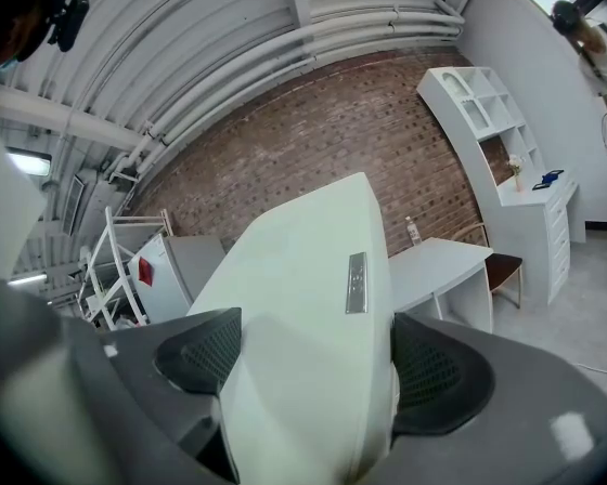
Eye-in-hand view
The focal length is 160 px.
Prompt: What depth does the camera see point (306, 107) at? [cm] Reply in plain English.
Response: Depth: 114.3 cm.

Prompt: Guess how far point (344, 295) is from the lens. [cm] Reply in plain English.
Response: I'd say 8.2 cm.

Prompt: I wonder if point (430, 219) is further away from the camera than point (175, 182). Return a boolean.
Response: False

Prompt: Tell me the distance from the camera to point (235, 104). [cm] Reply in plain English.
Response: 121.5 cm from the camera.

Prompt: which one closer to camera, point (427, 231) or point (246, 168)? Reply in plain English.
Response: That's point (427, 231).

